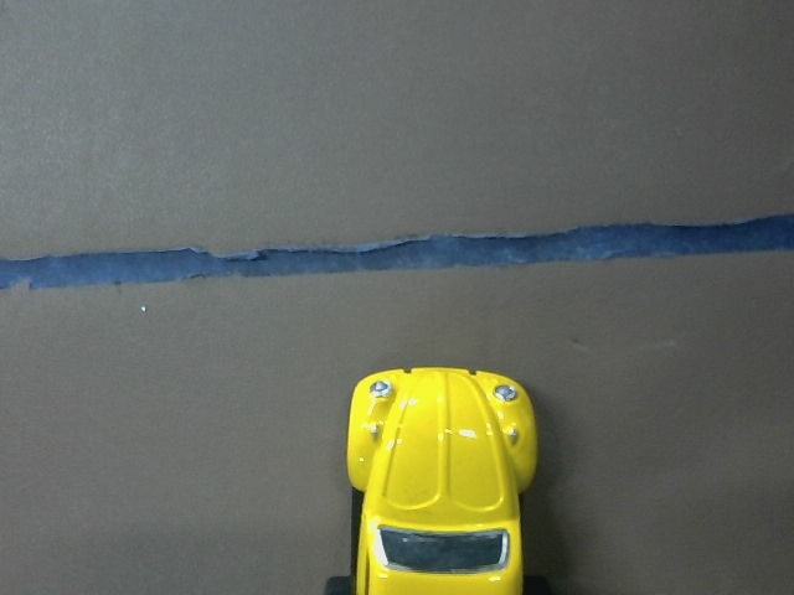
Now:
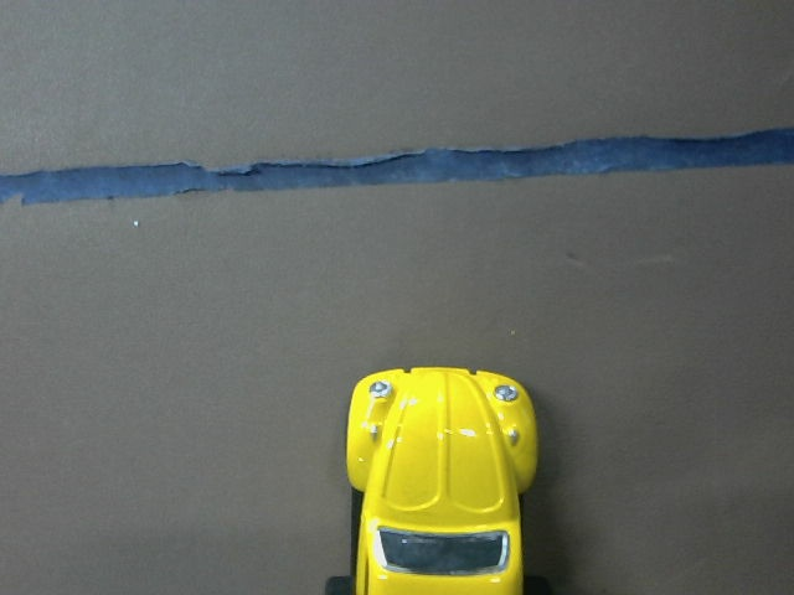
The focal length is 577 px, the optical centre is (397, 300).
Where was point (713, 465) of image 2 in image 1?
[717, 548]
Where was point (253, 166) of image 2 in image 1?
[260, 252]
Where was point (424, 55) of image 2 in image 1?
[429, 142]
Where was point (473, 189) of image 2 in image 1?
[477, 275]
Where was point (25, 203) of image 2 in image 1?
[33, 288]
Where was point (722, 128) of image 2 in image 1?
[724, 215]
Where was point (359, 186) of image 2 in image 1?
[364, 272]
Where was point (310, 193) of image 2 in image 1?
[316, 279]
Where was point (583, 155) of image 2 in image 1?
[587, 242]
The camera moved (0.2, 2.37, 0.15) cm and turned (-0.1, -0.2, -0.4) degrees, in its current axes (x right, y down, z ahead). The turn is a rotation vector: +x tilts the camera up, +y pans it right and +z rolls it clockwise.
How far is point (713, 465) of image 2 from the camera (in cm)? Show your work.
Match in image 1: (717, 548)
Lens distortion: small
Without the rotation = (717, 548) rotated by (0.1, 0.2, 0.4) degrees = (718, 550)
Shift in y = 550 − 465 = 85 px
Pixels from centre = 550 − 300 = 250 px
Depth = (focal length × move down − pixels from centre × move ahead) ÷ shift = (577 × 2.37 − 250 × 0.15) ÷ 85 = (1367.49 − 37.5) ÷ 85 = 1329.99 ÷ 85 = 15.6 cm
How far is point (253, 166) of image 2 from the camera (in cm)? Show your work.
Match in image 1: (260, 252)
Lens distortion: small
Without the rotation = (260, 252) rotated by (0.1, 0.2, 0.4) degrees = (262, 250)
Shift in y = 250 − 166 = 84 px
Pixels from centre = 250 − 300 = -50 px
Depth = (focal length × move down − pixels from centre × move ahead) ÷ shift = (577 × 2.37 − (-50) × 0.15) ÷ 84 = (1367.49 − (-7.5)) ÷ 84 = 1374.99 ÷ 84 = 16.4 cm
